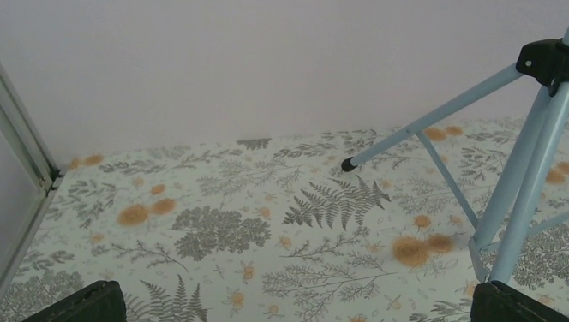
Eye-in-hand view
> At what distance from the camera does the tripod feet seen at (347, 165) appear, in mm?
553
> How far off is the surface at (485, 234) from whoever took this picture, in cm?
37.9
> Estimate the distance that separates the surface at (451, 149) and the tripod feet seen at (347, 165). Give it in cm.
18.8
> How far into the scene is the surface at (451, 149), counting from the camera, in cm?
60.2
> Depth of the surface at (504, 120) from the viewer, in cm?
66.4
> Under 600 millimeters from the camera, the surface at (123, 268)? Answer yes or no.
yes
